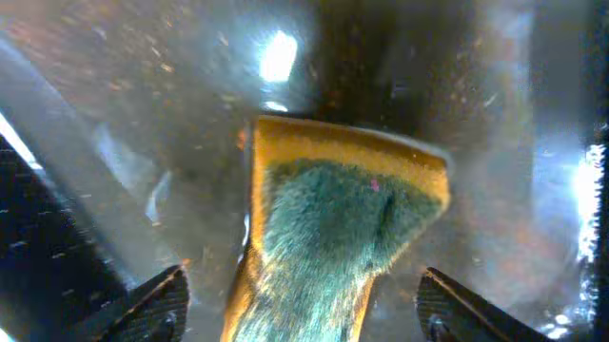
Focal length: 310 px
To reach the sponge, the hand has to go right.
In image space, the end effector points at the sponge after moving up.
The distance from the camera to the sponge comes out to 4 in.
